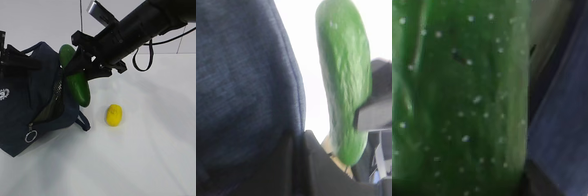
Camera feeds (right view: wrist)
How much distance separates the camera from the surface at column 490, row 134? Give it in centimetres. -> Approximately 9.4 cm.
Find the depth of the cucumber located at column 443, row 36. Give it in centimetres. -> The depth is 8.7 cm.
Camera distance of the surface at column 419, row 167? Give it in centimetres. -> Roughly 9.3 cm.
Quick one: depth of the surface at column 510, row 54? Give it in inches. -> It's 3.7 in away.
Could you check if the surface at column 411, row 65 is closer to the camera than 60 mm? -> nope
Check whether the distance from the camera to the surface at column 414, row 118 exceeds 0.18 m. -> nope
